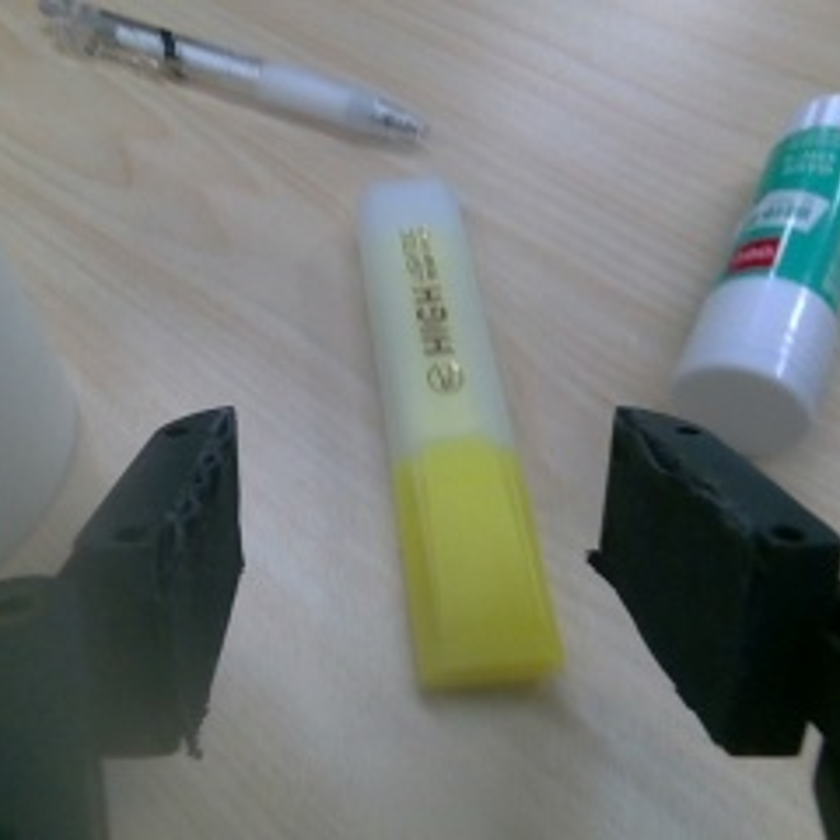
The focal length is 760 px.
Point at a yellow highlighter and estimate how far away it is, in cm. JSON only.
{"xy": [488, 638], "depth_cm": 12.1}
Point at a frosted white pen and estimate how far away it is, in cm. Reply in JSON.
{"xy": [281, 85], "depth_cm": 22.1}
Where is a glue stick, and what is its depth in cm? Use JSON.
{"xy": [761, 348], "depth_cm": 13.8}
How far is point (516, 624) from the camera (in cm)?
12.2
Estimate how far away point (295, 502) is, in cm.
15.2
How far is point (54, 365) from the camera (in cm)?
15.9
